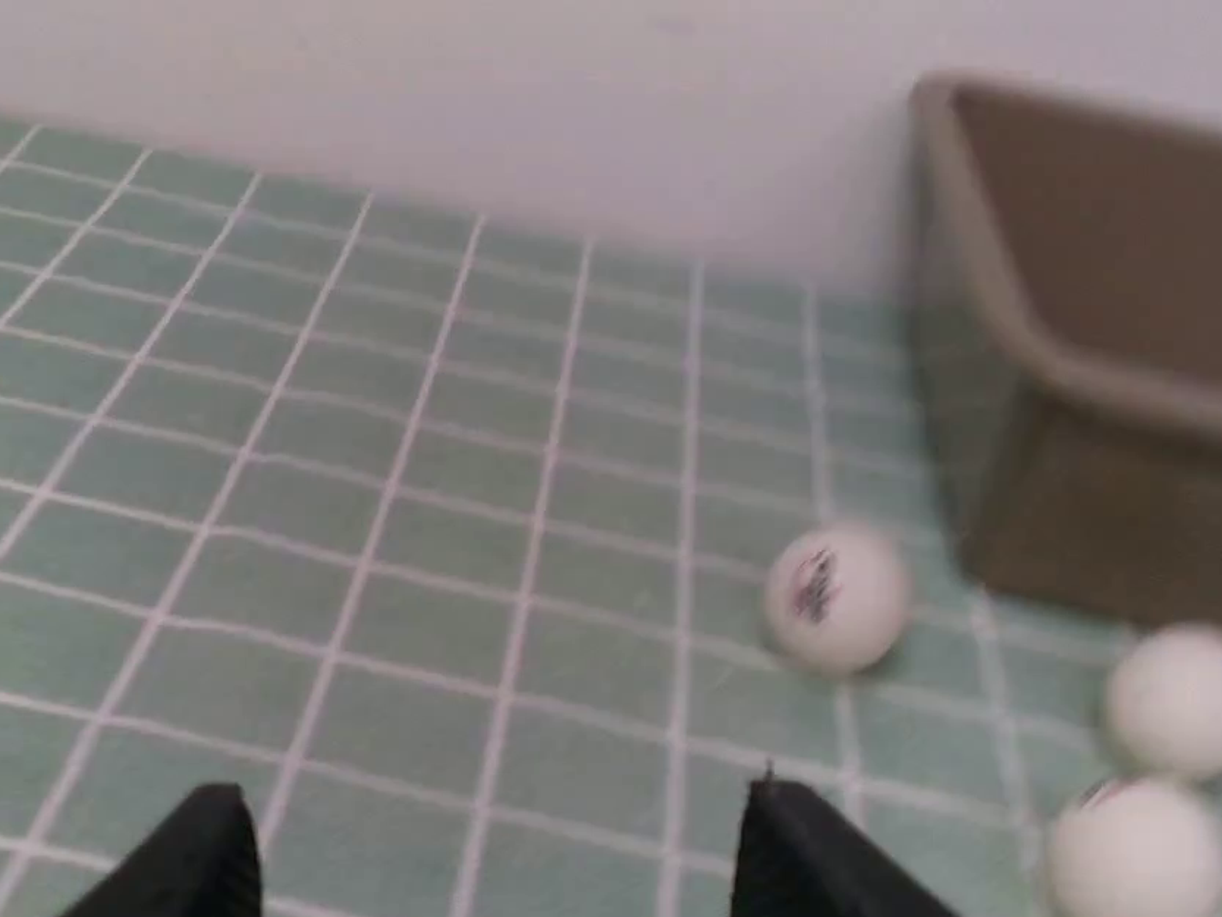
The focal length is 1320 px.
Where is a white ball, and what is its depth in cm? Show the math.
Location: (838, 599)
Opposite edges: (811, 531), (865, 666)
Span in pixels = sqrt((865 - 811)^2 + (666 - 531)^2) = 145 px
Physical span: about 4.1 cm
Depth = focal length * physical span / span in pixels = 1320 * 4.1 / 145 = 37.3 cm
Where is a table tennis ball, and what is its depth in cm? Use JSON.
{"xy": [1137, 838], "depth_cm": 31.2}
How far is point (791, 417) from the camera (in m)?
0.487
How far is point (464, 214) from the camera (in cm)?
56.8
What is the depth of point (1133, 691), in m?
0.367
